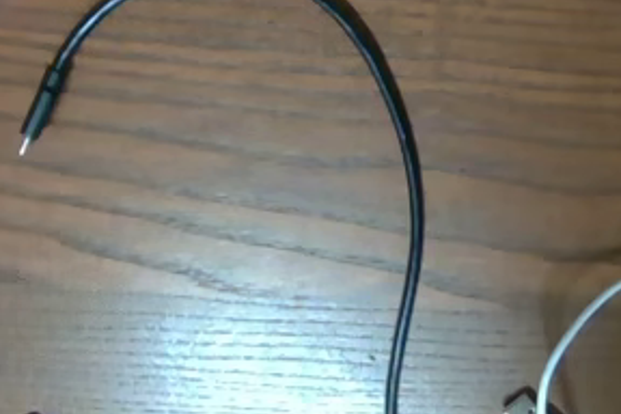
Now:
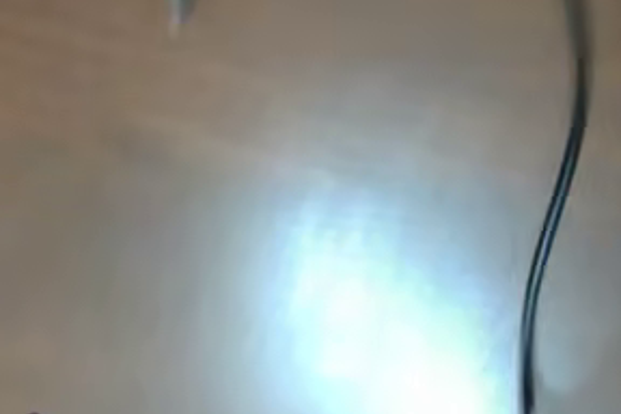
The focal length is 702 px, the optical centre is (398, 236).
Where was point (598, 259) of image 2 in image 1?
[448, 359]
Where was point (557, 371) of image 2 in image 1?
out of view
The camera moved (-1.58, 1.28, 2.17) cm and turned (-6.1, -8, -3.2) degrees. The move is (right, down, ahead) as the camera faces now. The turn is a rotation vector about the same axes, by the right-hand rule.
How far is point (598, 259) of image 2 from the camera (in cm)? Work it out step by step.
Same point in image 1: (448, 359)
Lens distortion: small
With the camera's turn undone = (448, 359) rotated by (6.1, 8, 3.2) degrees = (542, 290)
Disparity in x = 542 − 598 = -56 px
Pixels from centre = 542 − 398 = 144 px
Depth = (focal length × move right − pixels from centre × move ahead) / disparity = (702 × (-1.58) − 144 × 2.17) / (-56) = (-1109.16 − 312.48) / (-56) = -1421.64 / (-56) = 25.4 cm
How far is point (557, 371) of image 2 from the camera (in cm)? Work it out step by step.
Same point in image 1: out of view, so can't triangulate
Estimated depth ≈ 27.2 cm
